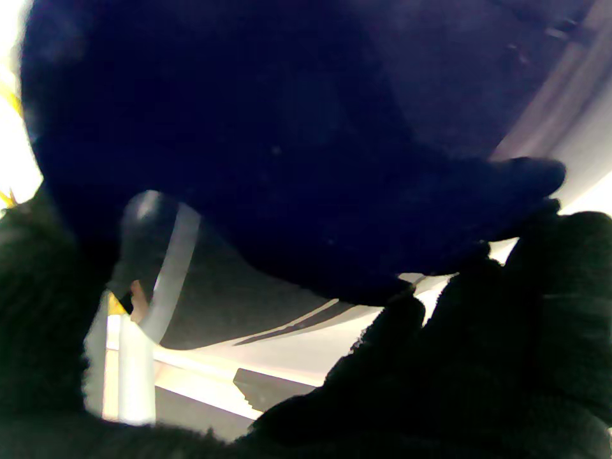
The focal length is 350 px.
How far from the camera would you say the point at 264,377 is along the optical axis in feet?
1.773

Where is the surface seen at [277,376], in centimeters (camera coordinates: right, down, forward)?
(-4.1, 22.1, 52.8)

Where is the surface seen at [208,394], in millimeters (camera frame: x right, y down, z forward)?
(-154, 264, 570)

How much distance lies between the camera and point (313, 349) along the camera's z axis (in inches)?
14.44

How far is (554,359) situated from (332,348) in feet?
0.970

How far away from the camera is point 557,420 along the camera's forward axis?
0.059 meters

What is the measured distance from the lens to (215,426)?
1.740 ft

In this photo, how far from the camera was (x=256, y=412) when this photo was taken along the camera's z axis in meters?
0.518

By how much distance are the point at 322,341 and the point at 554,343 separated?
0.932 feet

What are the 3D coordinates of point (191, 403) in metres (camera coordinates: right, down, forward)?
(-0.181, 0.279, 0.571)

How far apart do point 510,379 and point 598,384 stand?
0.016 m

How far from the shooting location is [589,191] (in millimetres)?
118

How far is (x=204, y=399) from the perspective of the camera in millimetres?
567

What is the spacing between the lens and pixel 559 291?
7.0cm

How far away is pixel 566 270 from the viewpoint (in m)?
0.071
